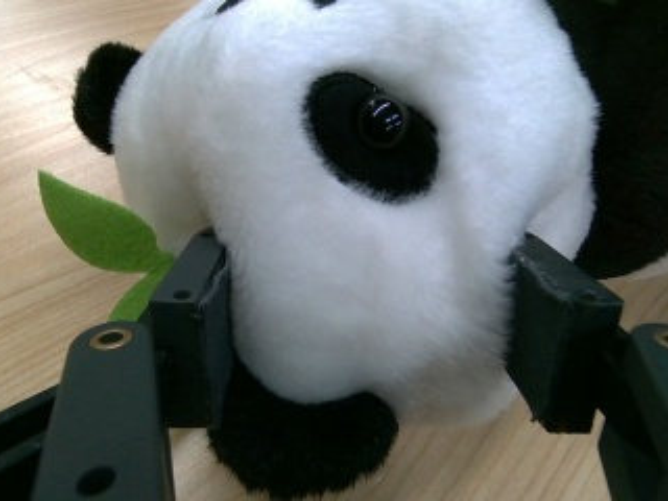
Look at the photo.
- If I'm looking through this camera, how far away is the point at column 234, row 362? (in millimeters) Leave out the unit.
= 89
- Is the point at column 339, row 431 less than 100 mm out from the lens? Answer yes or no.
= yes
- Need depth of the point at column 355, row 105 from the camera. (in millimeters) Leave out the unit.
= 74
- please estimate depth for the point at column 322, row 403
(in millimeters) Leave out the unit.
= 87
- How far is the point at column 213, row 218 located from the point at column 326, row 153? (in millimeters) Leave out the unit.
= 26
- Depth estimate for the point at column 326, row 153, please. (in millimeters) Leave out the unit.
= 74
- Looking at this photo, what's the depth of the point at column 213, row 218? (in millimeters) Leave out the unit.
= 85
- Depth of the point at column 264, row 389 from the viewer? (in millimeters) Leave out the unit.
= 88
